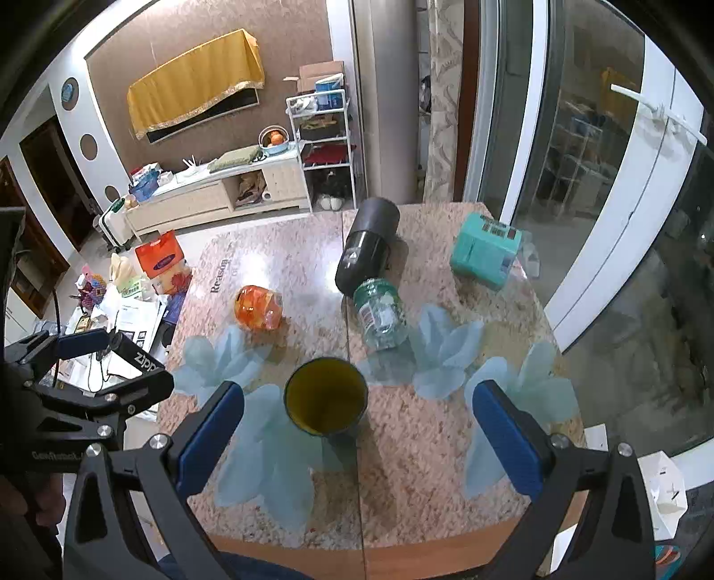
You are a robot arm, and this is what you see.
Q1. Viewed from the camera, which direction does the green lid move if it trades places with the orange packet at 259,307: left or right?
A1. left

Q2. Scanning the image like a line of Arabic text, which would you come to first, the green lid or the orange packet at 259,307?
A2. the green lid

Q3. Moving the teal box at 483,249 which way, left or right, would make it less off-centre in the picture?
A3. left

